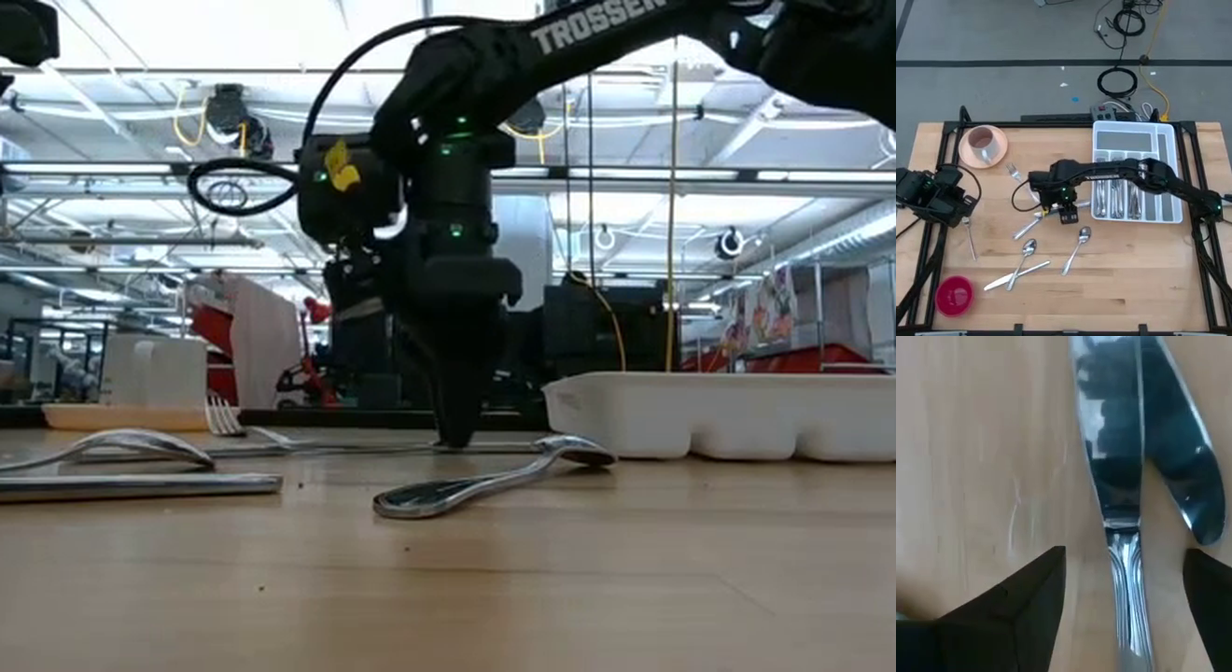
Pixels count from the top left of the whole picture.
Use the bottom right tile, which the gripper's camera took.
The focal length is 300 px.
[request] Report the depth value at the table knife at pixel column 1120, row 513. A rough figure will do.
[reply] 7 centimetres
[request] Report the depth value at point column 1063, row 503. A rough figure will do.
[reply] 8 centimetres
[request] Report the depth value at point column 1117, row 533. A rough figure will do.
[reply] 8 centimetres
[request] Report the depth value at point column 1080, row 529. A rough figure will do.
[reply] 8 centimetres
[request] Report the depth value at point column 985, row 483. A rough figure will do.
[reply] 8 centimetres
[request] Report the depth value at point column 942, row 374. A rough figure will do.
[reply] 7 centimetres
